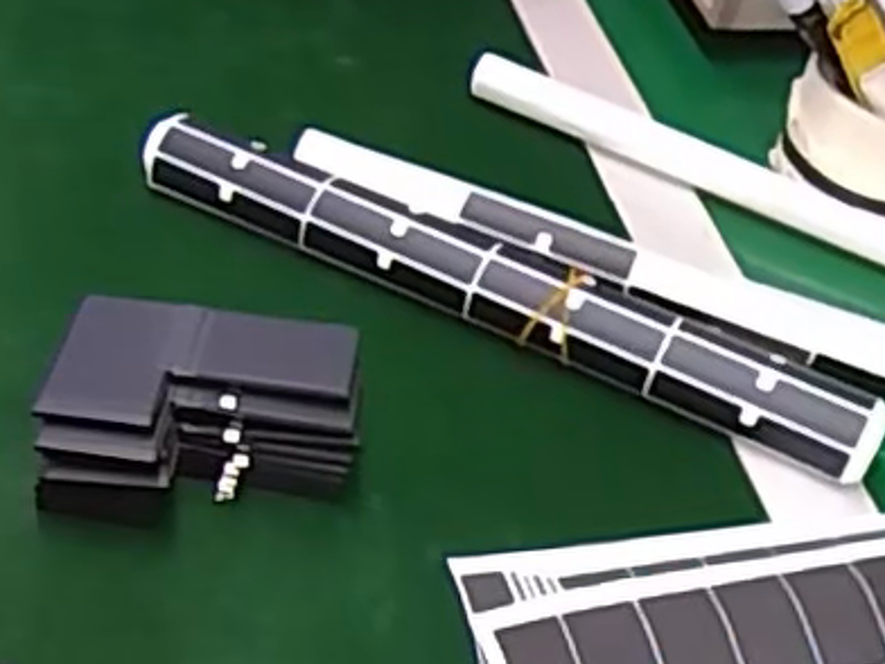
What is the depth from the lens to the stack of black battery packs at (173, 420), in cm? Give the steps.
Edges: (32, 410), (357, 410)
Physical span across the line of sight ≈ 10.6 cm
Apparent span = 357 - 32 = 325 px
Focal length ≈ 1320 px
Distance = focal length * physical span / apparent span = 1320 * 10.6 / 325 = 43.1 cm
